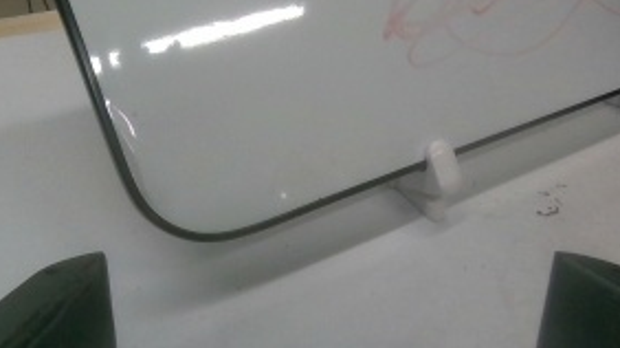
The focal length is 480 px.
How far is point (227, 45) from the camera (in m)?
0.168
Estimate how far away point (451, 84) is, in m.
0.205
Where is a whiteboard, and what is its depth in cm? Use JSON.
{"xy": [278, 87], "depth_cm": 17.5}
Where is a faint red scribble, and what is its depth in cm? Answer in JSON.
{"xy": [440, 5], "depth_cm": 20.1}
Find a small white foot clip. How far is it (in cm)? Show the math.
Location: (427, 188)
Edge pixels: (416, 204), (457, 161)
Size in the image = sqrt((457 - 416)**2 + (204 - 161)**2) = 59 px
Physical size ~ 2.6 cm
Distance from the camera = focal length * physical size / size in the image = 480 * 2.6 / 59 = 21.2 cm
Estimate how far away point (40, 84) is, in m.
0.289
